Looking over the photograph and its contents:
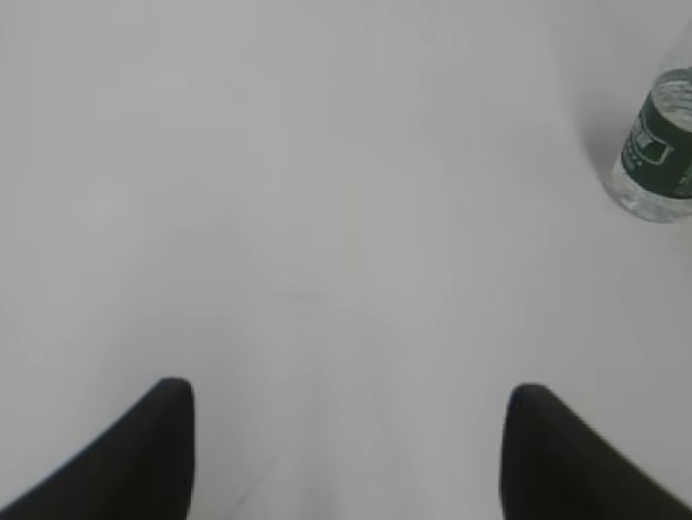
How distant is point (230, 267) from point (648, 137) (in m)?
0.249

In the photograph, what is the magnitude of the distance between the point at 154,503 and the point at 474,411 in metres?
0.277

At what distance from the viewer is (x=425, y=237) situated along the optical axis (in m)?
0.427

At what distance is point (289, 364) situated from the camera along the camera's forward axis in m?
0.372

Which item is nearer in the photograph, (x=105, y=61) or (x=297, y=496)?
(x=297, y=496)

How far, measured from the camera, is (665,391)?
14.34 inches

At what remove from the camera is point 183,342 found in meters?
0.379

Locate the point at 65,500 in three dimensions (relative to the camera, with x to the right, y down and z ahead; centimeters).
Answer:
(-3.2, 2.7, 8.2)

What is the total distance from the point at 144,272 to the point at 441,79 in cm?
26.1

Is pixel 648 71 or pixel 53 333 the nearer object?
pixel 53 333

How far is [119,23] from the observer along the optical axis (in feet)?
1.824

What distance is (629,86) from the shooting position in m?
0.519

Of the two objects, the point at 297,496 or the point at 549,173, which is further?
the point at 549,173

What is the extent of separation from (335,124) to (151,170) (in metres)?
0.128

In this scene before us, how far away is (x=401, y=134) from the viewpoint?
1.585 feet

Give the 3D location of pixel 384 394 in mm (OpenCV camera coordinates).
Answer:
(19, 68, 361)

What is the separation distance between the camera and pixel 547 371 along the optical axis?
1.214ft

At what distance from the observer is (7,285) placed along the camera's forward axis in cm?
40.0

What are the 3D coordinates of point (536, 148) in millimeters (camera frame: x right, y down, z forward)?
(130, -76, 478)

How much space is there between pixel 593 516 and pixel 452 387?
0.925 ft

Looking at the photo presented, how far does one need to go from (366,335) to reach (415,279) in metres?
0.047
